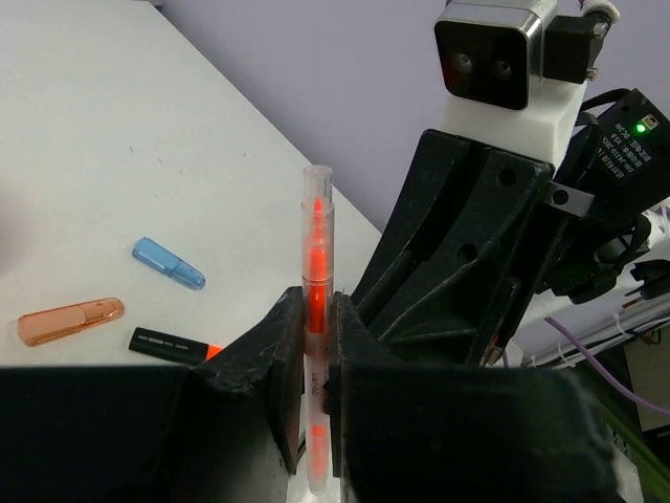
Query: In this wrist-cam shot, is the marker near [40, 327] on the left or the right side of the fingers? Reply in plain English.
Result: My answer: left.
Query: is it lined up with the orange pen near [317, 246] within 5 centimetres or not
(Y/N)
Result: Y
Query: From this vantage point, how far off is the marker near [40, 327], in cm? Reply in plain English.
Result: About 34.8 centimetres.
